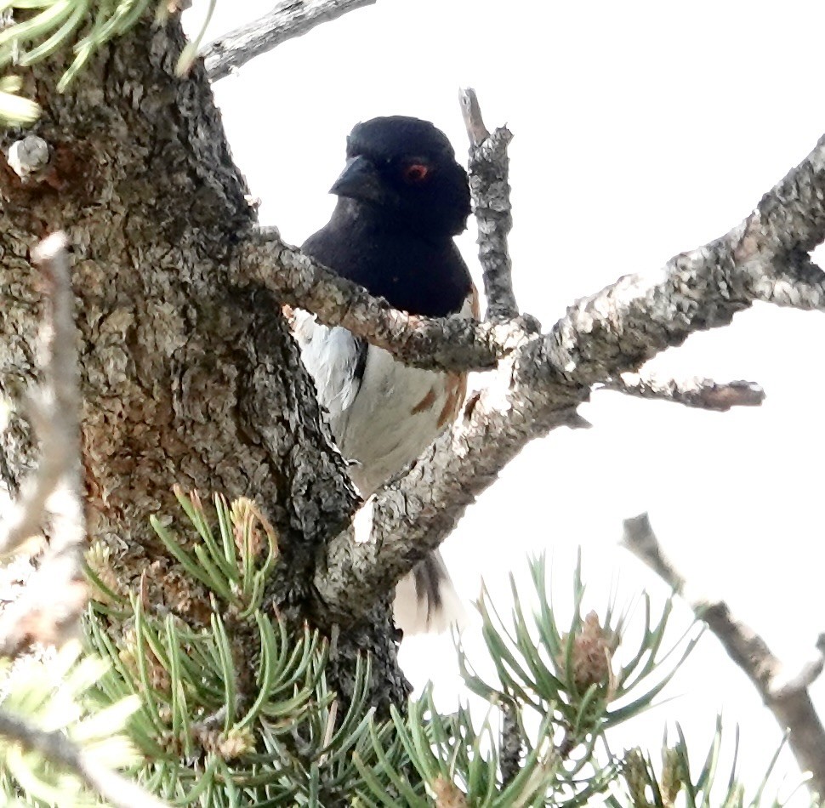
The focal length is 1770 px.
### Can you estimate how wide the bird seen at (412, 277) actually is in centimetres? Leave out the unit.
6.7

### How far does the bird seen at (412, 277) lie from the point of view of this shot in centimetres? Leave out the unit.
64.6

